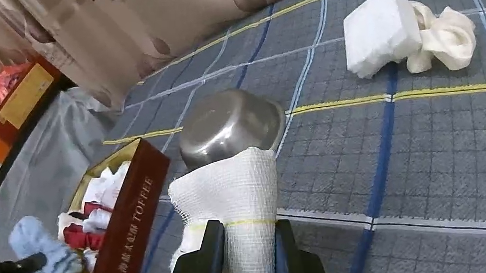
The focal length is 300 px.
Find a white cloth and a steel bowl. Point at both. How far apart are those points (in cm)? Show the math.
White cloth: pixel (386, 28), depth ≈ 20.5 cm
Steel bowl: pixel (230, 121), depth ≈ 27.4 cm
Offset in the image plane ≈ 14.8 cm
Depth offset = 27.4 − 20.5 = 6.9 cm
Distance = √(offset in the image plane² + depth offset²) = √(14.8² + 6.9²) = 16.3 cm
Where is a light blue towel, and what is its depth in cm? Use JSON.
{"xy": [28, 237], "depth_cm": 27.4}
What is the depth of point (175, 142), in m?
0.410
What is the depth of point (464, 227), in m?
0.131
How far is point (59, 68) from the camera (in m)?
0.700
